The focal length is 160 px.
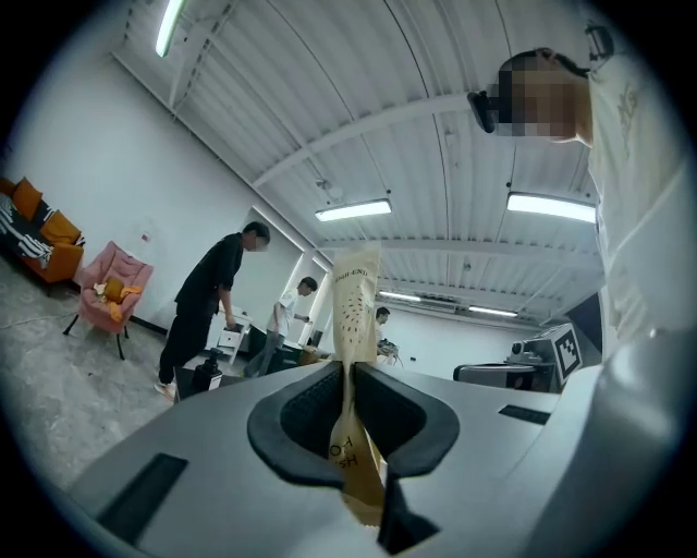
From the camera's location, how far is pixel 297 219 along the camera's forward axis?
3.22 m

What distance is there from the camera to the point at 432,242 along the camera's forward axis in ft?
8.03

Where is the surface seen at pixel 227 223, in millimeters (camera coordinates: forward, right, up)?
(2307, -2033, 925)

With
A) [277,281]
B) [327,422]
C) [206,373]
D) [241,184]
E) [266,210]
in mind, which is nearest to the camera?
[327,422]

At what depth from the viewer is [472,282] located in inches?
121.78

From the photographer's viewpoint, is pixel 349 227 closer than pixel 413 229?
No

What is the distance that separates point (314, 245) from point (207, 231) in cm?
217.8

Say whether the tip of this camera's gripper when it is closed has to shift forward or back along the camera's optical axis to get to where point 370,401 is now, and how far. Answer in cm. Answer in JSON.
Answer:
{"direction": "back", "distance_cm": 2.6}

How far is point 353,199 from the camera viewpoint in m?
2.32

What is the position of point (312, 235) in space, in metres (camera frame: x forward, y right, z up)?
(3.580, -0.825, 0.973)

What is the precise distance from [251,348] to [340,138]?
3283 mm

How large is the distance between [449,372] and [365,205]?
187.76 inches

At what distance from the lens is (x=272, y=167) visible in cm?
194.4

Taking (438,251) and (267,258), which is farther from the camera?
(267,258)

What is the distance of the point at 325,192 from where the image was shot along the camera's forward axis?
2.36 meters

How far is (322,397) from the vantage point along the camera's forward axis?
0.08 metres

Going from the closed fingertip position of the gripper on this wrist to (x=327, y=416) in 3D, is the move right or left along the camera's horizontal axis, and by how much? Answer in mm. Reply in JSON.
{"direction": "left", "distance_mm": 21}

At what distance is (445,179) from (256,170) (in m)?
2.85

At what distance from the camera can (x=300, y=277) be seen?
3762 mm

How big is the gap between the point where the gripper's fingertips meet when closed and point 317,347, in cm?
476.1

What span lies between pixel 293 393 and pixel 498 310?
488.7 cm

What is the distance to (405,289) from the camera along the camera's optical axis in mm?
4140

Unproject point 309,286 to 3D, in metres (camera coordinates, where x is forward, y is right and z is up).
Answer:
(2.139, -0.515, -0.092)

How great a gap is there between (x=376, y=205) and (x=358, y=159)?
0.59 meters

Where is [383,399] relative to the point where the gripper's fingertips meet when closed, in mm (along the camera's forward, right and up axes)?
(-30, 12, -15)

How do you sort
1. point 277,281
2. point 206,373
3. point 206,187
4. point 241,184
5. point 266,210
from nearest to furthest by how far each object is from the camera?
point 206,373, point 206,187, point 241,184, point 266,210, point 277,281

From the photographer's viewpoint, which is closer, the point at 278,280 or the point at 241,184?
the point at 241,184
